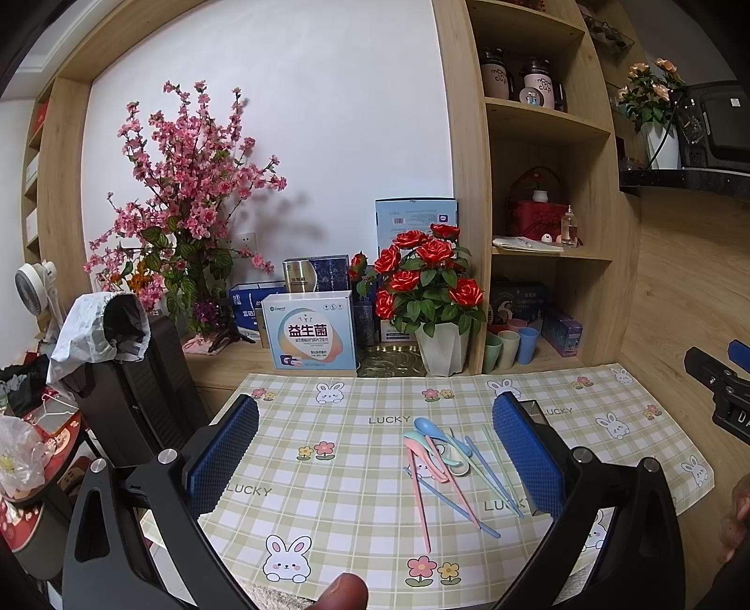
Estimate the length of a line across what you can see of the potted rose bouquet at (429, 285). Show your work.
Actual span ≈ 28.3 cm
Opposite edges: (392, 242), (470, 331)
Span in pixels = √((470 - 392)² + (331 - 242)²) = 118 px
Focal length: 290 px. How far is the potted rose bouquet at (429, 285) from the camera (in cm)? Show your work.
Depth = focal length · actual span / span in pixels = 290 · 28.3 / 118 = 69.6 cm
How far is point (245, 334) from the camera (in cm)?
109.4
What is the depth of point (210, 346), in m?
1.027
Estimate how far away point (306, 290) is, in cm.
92.2
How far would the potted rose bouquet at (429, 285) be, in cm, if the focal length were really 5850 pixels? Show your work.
Depth = focal length · actual span / span in pixels = 5850 · 28.3 / 118 = 1403.0 cm
